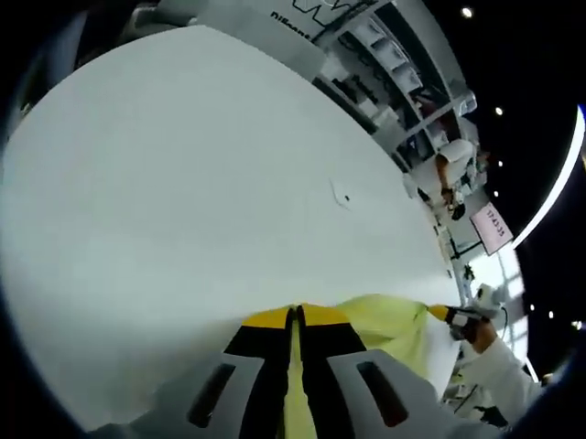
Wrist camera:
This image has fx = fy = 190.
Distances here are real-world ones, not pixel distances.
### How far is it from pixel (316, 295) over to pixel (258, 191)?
116 mm

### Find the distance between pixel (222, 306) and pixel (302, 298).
74 mm

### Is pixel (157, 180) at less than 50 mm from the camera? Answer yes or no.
no

